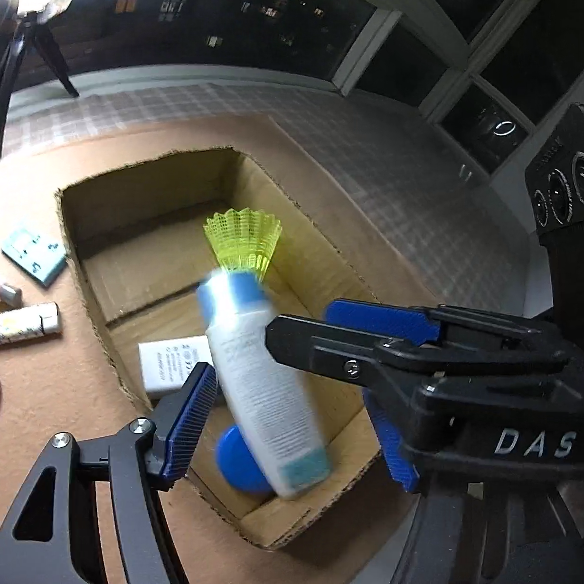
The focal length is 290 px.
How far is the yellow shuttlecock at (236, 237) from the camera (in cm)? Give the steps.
True size ≈ 5.7 cm
Edge pixels: (204, 225), (273, 251)
Size in pixels = sqrt((273 - 204)^2 + (251 - 225)^2) = 74 px
Depth = focal length * true size / size in pixels = 290 * 5.7 / 74 = 22.3 cm
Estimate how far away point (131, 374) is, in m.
0.17
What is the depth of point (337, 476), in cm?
14.6
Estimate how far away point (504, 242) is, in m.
0.68
